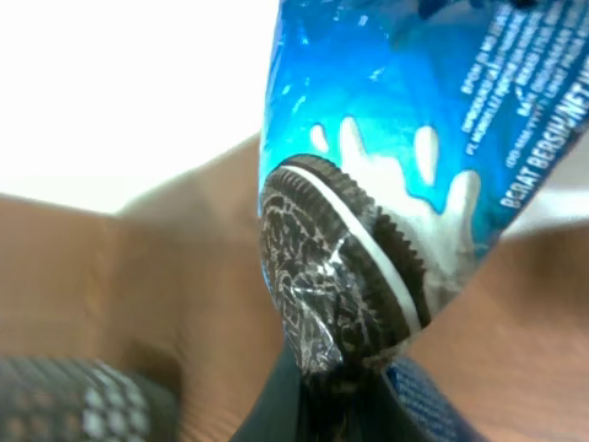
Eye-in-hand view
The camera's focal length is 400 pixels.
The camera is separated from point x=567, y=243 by 20.8 centimetres.
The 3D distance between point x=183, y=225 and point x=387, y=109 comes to 54.1 centimetres.
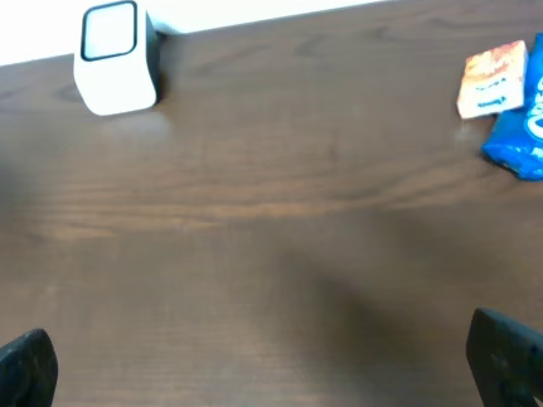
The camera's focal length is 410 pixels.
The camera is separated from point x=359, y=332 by 30.2 centimetres.
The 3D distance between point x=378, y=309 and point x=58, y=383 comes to 25.2 centimetres.
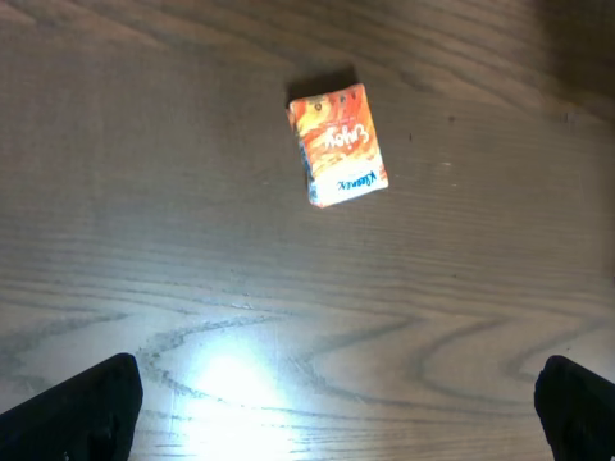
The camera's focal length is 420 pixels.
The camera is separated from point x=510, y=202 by 34.1 centimetres.
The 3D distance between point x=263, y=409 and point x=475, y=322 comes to 18.9 centimetres.
